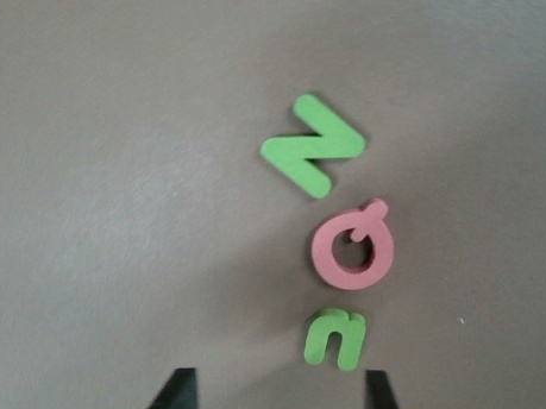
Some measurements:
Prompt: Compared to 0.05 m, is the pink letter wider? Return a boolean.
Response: false

